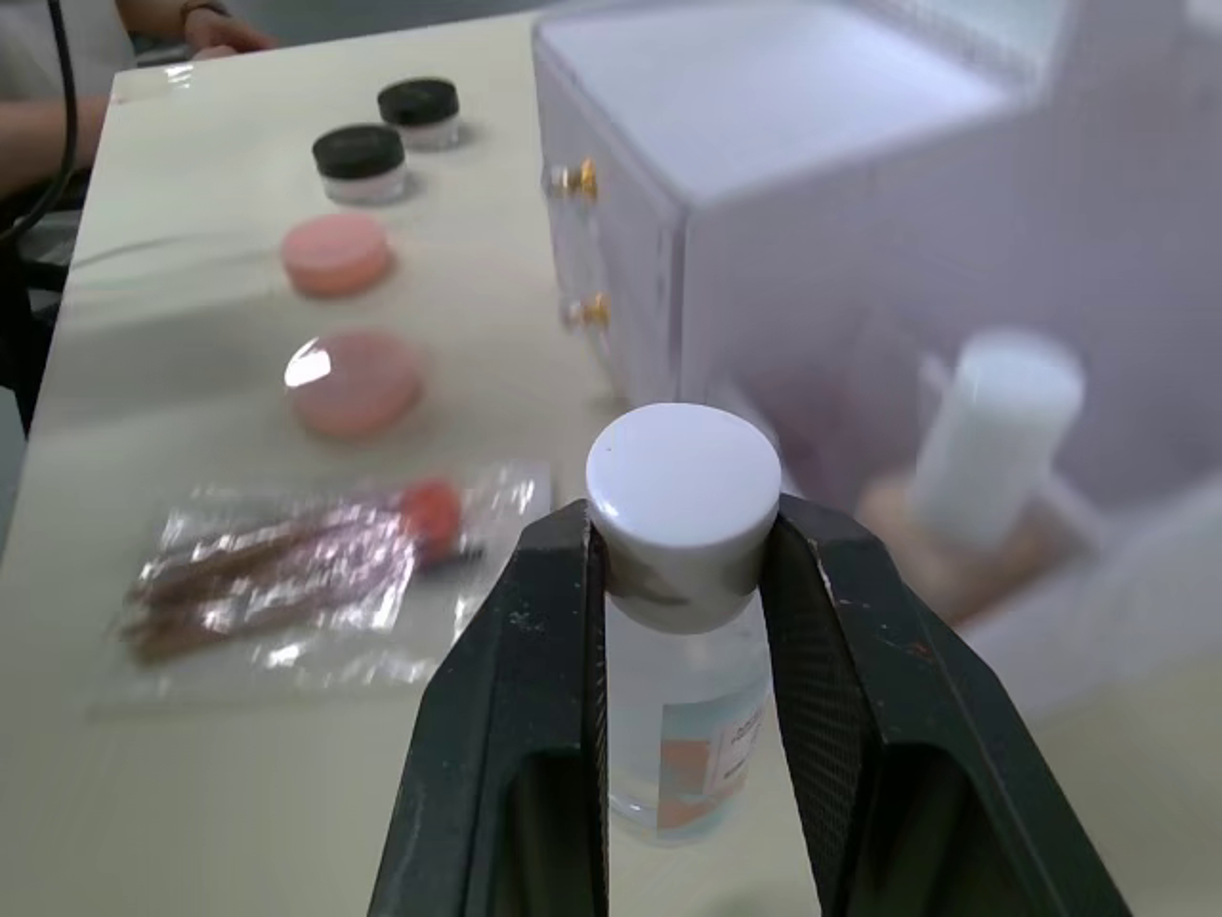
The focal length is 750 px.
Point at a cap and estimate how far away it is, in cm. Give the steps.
Pixel: (1012, 405)
Edge pixels: (938, 415), (1050, 462)
Size in the image = √((1050 − 938)² + (462 − 415)²) = 121 px
Real size ≈ 2.3 cm
Depth = focal length × real size / size in the image = 750 × 2.3 / 121 = 14.3 cm
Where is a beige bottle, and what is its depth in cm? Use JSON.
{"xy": [965, 533], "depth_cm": 16.5}
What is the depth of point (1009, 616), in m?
0.154
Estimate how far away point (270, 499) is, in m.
0.295
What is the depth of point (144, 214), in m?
0.458
